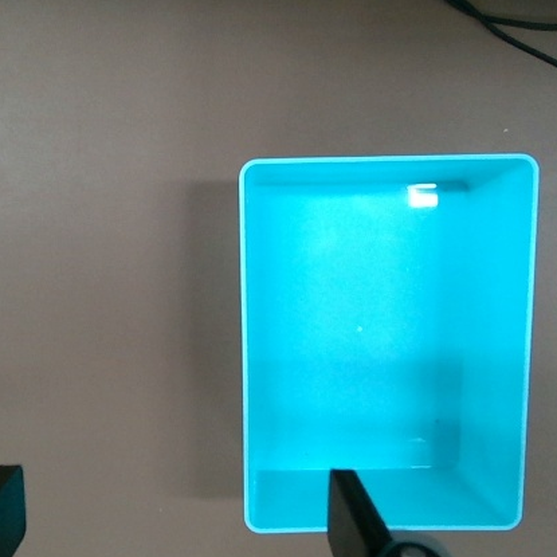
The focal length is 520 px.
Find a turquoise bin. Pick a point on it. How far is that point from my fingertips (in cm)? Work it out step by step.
Where the fingertips would meet: pixel (181, 481), depth: about 16.4 cm
Turquoise bin: pixel (389, 266), depth: about 52.4 cm
Forward = object depth - fingertip depth = 52.4 - 16.4 = 36.0 cm
Right of the fingertips: about 18.7 cm
Down from the fingertips: about -8.6 cm
Distance = sqrt(forward^2 + right^2 + down^2) = sqrt(36.0^2 + 18.7^2 + (-8.6)^2) = 41.5 cm
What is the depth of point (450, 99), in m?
0.506
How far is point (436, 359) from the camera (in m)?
0.532
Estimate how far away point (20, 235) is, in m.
0.531
